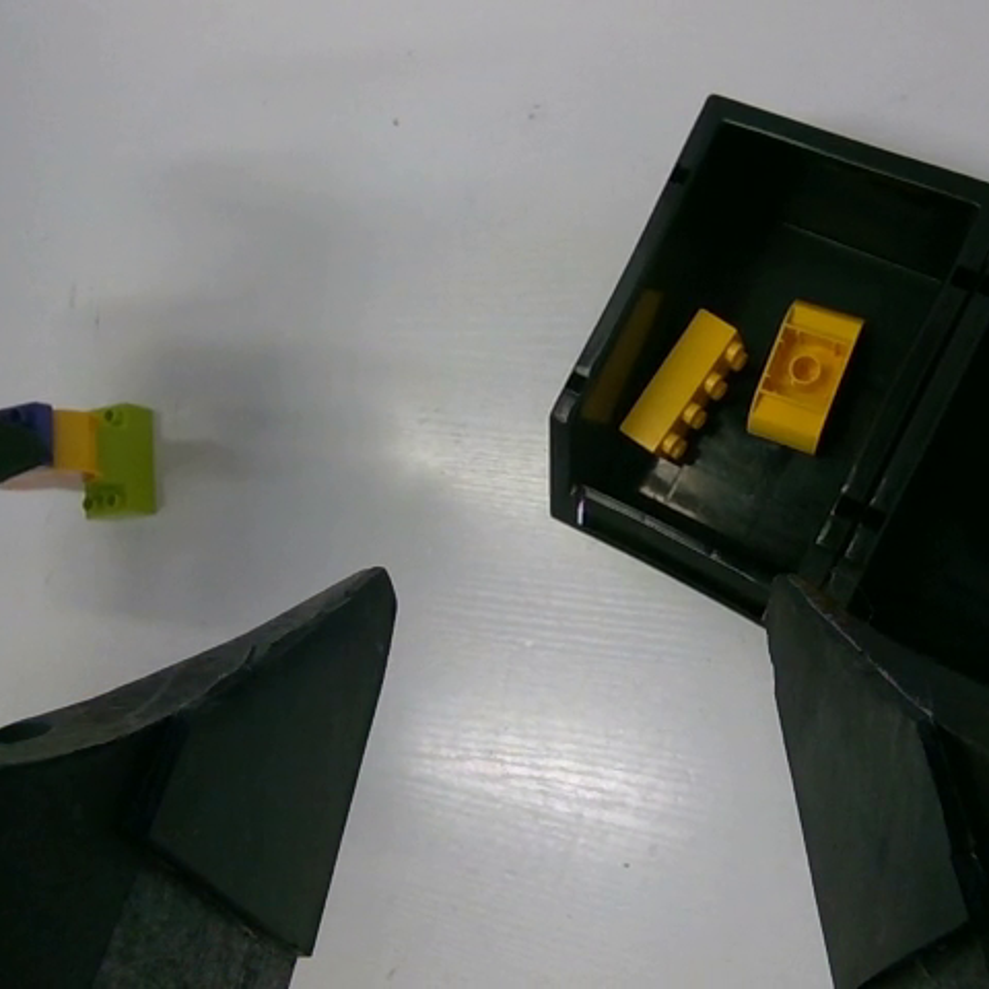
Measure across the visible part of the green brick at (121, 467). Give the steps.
Real size ≈ 6.3 cm
Opposite edges: (121, 404), (121, 516)
Size in pixels = 516 - 404 = 112 px
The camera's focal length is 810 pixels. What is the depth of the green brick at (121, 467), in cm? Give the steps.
Depth = focal length * real size / size in pixels = 810 * 6.3 / 112 = 45.6 cm
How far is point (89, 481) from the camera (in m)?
0.435
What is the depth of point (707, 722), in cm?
36.2
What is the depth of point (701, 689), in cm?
36.4
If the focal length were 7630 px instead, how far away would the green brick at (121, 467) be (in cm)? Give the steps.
Depth = focal length * real size / size in pixels = 7630 * 6.3 / 112 = 429.2 cm
